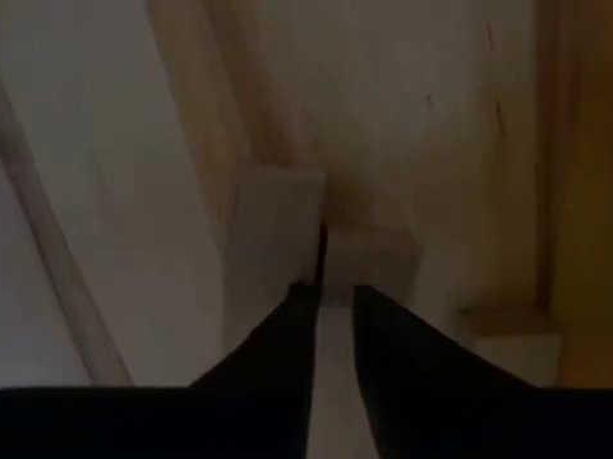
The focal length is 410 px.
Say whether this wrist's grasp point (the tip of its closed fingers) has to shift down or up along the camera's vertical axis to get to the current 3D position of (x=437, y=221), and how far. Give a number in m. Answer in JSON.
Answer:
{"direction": "up", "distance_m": 0.022}

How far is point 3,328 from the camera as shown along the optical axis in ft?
0.43

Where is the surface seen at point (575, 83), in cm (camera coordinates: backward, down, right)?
(-10.7, -3.8, 6.9)

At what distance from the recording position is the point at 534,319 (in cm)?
12.5

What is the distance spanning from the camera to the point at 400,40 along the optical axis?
10.4 centimetres

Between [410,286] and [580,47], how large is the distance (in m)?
0.07

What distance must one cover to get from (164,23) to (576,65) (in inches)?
4.13

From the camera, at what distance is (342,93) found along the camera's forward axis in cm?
10.8

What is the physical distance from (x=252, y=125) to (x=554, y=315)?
10.6cm

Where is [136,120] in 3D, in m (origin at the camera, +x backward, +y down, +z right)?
(-0.110, -0.029, -0.046)

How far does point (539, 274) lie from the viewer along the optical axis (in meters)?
0.13

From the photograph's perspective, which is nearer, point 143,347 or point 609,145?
point 609,145

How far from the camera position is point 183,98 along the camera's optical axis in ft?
0.36

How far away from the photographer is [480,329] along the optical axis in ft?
0.41

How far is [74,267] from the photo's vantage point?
0.12m

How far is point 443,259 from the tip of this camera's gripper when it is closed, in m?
0.04

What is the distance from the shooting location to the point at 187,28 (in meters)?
0.10

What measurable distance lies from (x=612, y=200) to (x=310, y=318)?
0.07 metres

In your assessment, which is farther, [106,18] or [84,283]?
[84,283]

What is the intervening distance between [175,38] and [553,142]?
103 millimetres

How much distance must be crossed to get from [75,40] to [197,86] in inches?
1.27

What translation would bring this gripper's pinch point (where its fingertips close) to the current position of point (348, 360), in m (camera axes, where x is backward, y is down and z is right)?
(-0.009, 0.018, 0.003)

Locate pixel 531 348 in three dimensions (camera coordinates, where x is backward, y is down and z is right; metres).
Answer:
(-0.121, 0.035, 0.066)

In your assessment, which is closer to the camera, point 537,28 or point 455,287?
point 537,28

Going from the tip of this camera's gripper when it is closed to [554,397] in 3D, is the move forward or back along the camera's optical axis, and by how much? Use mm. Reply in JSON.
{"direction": "back", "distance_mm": 73}
